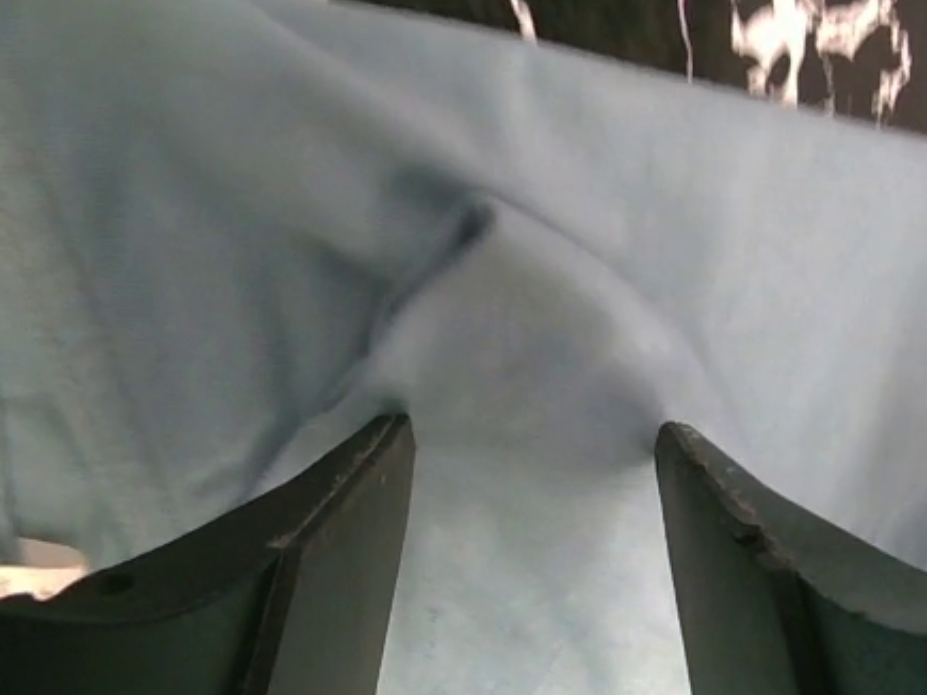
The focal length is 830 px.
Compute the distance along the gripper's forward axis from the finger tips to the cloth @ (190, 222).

Projected onto the approach axis, the distance from the fingertips to the cloth comes to 1.9 cm.

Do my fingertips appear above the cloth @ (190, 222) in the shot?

No.

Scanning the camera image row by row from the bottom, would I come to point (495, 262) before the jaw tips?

No.

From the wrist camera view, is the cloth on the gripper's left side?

yes

